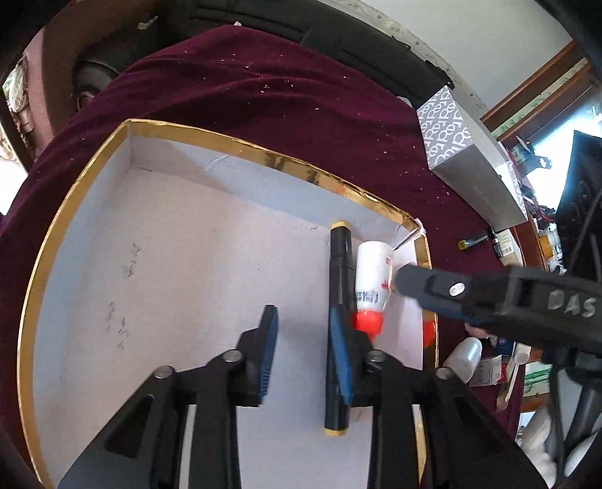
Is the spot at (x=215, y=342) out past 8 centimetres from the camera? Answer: Yes.
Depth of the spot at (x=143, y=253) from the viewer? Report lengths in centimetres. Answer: About 11.3 centimetres.
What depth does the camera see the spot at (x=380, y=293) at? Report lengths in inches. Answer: About 5.7 inches.
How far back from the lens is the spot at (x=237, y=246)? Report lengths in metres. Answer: About 0.142 metres.
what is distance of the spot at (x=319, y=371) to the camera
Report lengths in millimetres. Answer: About 135 millimetres.
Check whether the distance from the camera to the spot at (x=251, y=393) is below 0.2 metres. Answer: Yes.
